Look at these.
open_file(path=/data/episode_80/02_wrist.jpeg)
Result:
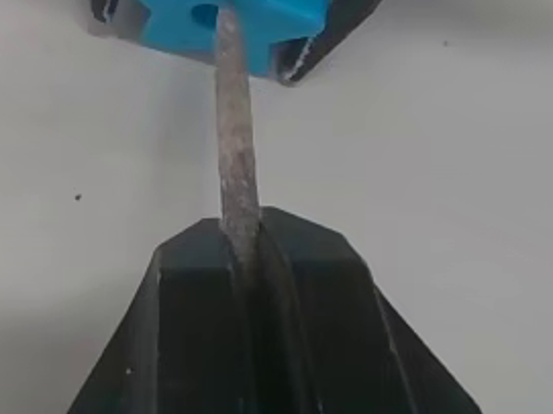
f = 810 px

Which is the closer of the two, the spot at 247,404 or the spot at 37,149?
The spot at 247,404

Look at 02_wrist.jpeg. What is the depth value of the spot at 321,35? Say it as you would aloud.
Thirteen centimetres

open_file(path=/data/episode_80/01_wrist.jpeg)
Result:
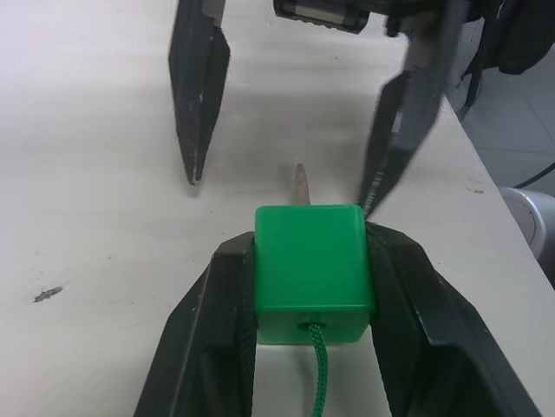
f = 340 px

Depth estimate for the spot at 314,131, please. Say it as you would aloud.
Fourteen centimetres

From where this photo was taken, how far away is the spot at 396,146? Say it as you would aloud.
Ten centimetres

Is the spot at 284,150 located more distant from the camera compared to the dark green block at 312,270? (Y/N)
Y

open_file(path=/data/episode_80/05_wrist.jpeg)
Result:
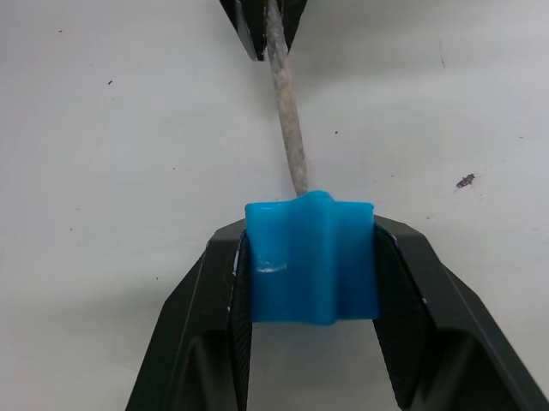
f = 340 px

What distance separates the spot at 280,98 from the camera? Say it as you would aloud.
Ten centimetres

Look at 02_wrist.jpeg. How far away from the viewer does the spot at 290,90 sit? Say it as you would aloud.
Fourteen centimetres

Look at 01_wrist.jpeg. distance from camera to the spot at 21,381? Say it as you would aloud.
Eight centimetres

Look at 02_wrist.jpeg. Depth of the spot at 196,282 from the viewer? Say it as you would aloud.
Seven centimetres

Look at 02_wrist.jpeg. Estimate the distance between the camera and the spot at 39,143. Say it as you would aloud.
Twelve centimetres

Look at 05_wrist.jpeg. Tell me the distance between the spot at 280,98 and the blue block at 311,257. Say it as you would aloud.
Five centimetres

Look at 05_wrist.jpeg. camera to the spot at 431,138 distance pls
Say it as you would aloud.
Eleven centimetres

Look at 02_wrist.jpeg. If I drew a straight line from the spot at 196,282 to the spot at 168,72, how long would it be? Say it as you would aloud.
Seven centimetres

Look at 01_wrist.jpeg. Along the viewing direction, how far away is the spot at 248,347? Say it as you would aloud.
Seven centimetres

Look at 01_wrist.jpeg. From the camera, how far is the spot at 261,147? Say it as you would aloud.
Fourteen centimetres

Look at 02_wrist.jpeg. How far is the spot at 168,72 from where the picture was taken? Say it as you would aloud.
Thirteen centimetres

